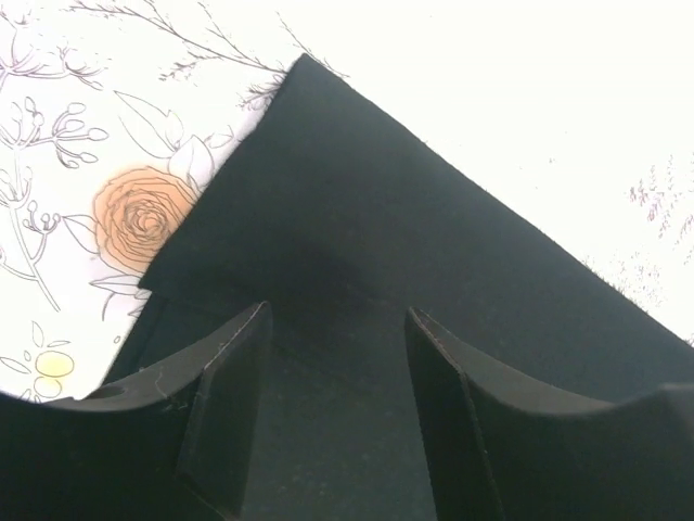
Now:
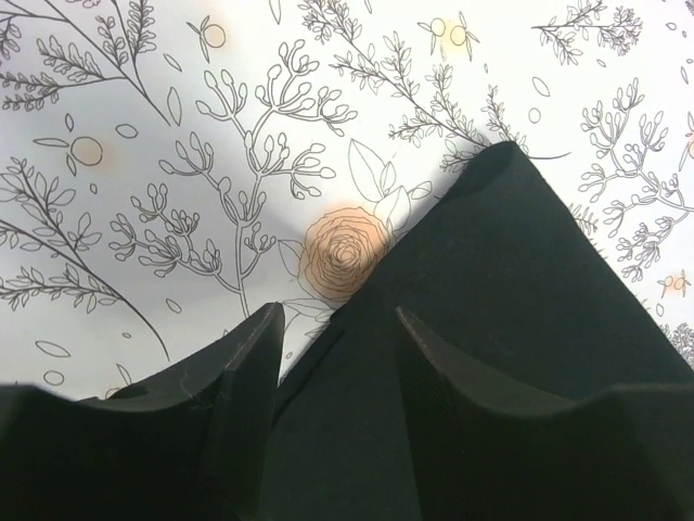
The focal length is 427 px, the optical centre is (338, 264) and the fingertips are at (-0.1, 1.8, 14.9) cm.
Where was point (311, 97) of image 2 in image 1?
[49, 50]
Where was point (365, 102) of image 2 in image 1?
[118, 46]
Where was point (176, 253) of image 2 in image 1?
out of view
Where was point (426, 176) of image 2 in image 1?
[222, 119]
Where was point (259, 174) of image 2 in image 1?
[16, 147]
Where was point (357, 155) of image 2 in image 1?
[127, 109]
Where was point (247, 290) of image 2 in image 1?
[44, 275]
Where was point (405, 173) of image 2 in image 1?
[193, 120]
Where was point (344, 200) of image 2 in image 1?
[127, 161]
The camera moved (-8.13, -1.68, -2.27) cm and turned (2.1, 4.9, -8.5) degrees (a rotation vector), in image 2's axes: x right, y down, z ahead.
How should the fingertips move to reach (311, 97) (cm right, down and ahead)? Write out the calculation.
In image 1: (49, 50)
Lens distortion: small
With the camera's turn undone = (49, 50) rotated by (-2.1, -4.9, 8.5) degrees = (35, 13)
Parallax in x = 35 - 311 = -276 px
Pixels from centre = 35 - 338 = -303 px
Depth = (focal length · move right - pixels from centre · move ahead) / parallax = (427 · (-8.13) - (-303) · (-2.27)) / (-276) = (-3471.51 - 687.81) / (-276) = -4159.32 / (-276) = 15.1 cm
Right of the camera = (x - centre x) · depth / focal length = (311 - 338) · 15.1 / 427 = -1.0 cm
Down from the camera = (y - centre y) · depth / focal length = (97 - 264) · 15.1 / 427 = -5.9 cm
From the fingertips = (right, down, depth) - fingertips = (-1.0, -5.9, 15.1) - (-0.1, 1.8, 14.9) = (-0.9, -7.7, 0.2) cm
Between the fingers? no
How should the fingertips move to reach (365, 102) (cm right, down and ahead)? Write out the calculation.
In image 1: (118, 46)
Lens distortion: small
With the camera's turn undone = (118, 46) rotated by (-2.1, -4.9, 8.5) degrees = (110, 23)
Parallax in x = 110 - 365 = -255 px
Pixels from centre = 110 - 338 = -228 px
Depth = (focal length · move right - pixels from centre · move ahead) / parallax = (427 · (-8.13) - (-228) · (-2.27)) / (-255) = (-3471.51 - 517.56) / (-255) = -3989.07 / (-255) = 15.6 cm
Right of the camera = (x - centre x) · depth / focal length = (365 - 338) · 15.6 / 427 = 1.0 cm
Down from the camera = (y - centre y) · depth / focal length = (102 - 264) · 15.6 / 427 = -5.9 cm
From the fingertips = (right, down, depth) - fingertips = (1.0, -5.9, 15.6) - (-0.1, 1.8, 14.9) = (1.1, -7.7, 0.7) cm
Between the fingers? no
